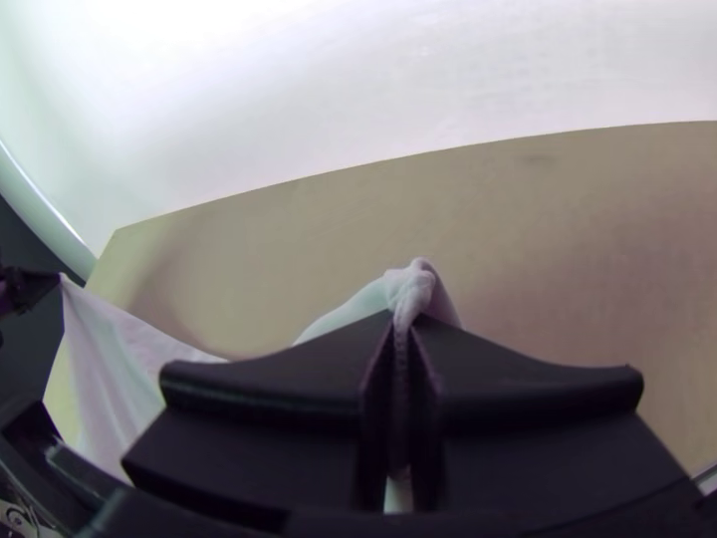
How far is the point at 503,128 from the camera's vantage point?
330mm

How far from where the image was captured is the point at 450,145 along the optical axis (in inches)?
14.23

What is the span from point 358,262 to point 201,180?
35.8 centimetres

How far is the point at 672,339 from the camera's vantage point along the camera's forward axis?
0.148 meters

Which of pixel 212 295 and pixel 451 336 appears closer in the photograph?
pixel 451 336

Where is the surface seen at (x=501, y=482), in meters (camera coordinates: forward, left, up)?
(0.031, -0.015, -0.025)

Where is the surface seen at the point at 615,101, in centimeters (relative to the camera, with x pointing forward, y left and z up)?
(25.9, -27.7, 17.7)

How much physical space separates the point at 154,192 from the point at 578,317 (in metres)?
0.679

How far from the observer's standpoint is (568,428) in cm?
3.7

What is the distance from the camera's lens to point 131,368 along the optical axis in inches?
11.67

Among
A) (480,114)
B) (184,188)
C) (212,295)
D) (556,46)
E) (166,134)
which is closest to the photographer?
(556,46)

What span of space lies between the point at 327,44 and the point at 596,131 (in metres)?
0.299

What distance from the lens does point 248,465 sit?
3.6cm

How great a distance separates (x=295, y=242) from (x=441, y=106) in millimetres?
216

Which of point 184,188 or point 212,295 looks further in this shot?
point 184,188

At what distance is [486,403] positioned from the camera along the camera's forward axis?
0.037m

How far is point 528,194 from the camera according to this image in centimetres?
26.5

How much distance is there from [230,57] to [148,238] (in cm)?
38.4

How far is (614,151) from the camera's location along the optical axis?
24.4cm

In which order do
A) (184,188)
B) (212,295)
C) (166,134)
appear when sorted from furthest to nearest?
(184,188)
(166,134)
(212,295)

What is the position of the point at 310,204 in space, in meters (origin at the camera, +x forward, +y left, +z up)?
(0.386, 0.056, 0.073)

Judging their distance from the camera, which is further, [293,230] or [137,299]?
[137,299]

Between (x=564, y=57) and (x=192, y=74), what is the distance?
1.445 feet
